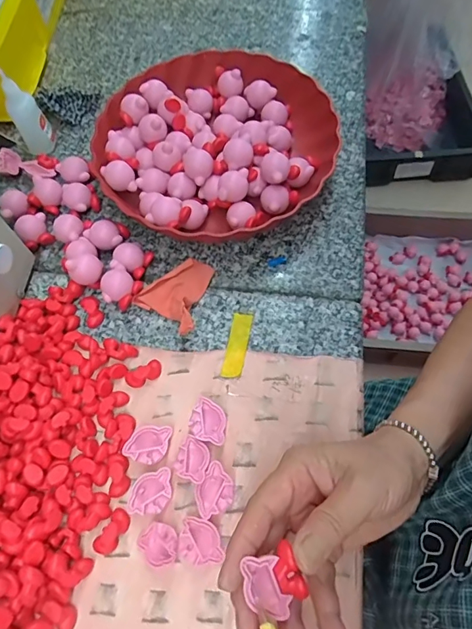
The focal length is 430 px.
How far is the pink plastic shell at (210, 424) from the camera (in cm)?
34.2
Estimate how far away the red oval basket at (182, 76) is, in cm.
45.3
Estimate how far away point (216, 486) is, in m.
0.31
